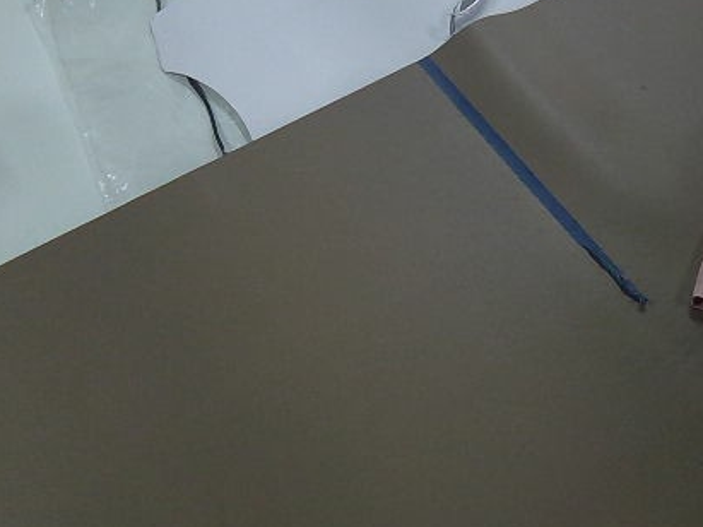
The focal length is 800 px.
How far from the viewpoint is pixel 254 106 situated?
0.723 metres

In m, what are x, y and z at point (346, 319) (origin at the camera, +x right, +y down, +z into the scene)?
(-0.003, 0.035, 0.504)

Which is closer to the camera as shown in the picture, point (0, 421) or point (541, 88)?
point (0, 421)

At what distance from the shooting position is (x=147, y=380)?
0.497 m

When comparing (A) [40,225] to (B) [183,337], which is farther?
(A) [40,225]

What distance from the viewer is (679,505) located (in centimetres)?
42.8

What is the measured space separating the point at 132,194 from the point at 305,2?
25.9 cm

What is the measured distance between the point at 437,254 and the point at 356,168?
0.290 feet

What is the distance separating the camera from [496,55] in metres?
0.597

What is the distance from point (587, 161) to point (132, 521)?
1.205ft

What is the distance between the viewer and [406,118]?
22.68 inches

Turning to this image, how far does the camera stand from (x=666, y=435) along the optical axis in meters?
0.447

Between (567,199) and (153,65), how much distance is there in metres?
0.428

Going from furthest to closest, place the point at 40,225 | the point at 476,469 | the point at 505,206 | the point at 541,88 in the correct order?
1. the point at 40,225
2. the point at 541,88
3. the point at 505,206
4. the point at 476,469

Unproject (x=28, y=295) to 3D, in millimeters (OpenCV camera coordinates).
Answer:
(-206, 20, 534)

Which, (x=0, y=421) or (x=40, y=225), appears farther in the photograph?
(x=40, y=225)

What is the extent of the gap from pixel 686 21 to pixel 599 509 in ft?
1.270

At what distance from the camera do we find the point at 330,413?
47.5 cm

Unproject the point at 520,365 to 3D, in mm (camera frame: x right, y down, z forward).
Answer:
(103, 62, 477)

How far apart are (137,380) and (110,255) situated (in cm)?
9.3

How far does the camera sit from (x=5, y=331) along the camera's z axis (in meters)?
0.523

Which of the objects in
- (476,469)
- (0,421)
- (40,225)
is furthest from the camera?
(40,225)

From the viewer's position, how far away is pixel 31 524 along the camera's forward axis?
0.462m
